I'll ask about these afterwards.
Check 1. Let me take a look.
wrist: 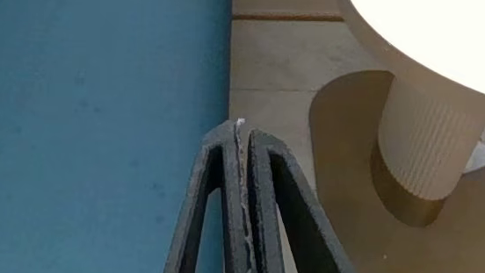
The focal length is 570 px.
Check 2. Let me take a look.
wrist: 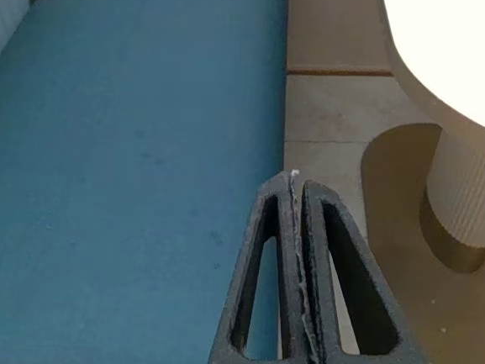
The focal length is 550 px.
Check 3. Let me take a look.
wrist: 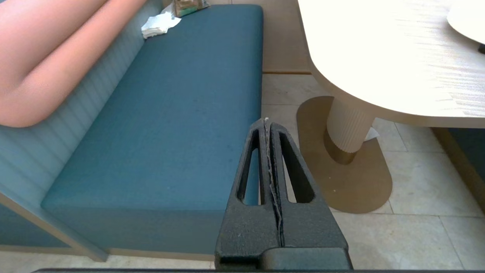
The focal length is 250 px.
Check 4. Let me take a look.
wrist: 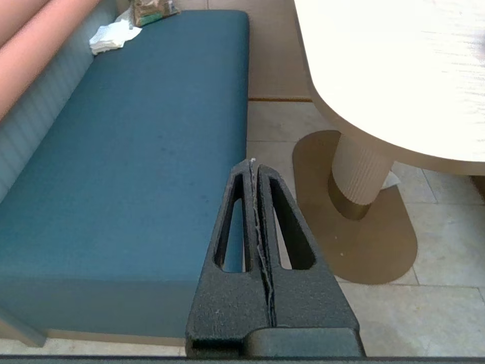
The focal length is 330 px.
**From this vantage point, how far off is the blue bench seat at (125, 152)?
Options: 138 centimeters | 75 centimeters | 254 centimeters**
75 centimeters

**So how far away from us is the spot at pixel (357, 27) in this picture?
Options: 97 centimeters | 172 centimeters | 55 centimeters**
55 centimeters

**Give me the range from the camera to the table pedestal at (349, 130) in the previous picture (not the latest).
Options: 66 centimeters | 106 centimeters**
106 centimeters

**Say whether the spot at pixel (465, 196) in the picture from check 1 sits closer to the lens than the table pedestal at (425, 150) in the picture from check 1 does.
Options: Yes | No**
No

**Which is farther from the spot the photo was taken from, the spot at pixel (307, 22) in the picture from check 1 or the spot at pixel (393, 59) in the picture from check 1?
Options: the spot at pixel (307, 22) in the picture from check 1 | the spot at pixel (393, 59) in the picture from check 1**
the spot at pixel (307, 22) in the picture from check 1

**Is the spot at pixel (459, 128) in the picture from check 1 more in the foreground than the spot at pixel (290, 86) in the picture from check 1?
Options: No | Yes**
Yes

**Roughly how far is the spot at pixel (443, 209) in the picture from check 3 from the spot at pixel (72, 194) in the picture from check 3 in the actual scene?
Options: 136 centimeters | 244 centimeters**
136 centimeters

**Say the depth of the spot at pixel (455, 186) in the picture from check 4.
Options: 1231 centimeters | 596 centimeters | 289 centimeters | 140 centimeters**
140 centimeters

